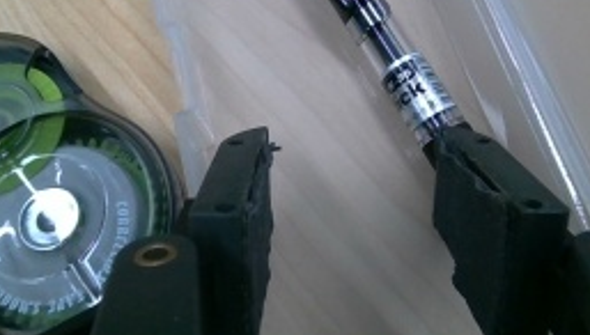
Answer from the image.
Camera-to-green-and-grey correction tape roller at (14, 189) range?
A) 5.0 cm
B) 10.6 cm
B)
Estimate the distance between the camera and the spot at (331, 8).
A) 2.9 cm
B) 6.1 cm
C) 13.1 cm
C)
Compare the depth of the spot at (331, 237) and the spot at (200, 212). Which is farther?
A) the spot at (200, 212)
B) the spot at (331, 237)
B)
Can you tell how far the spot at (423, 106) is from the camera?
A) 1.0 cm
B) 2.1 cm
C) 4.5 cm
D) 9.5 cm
D)
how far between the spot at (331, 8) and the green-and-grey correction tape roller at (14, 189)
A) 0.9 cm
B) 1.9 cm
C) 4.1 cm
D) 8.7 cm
D)
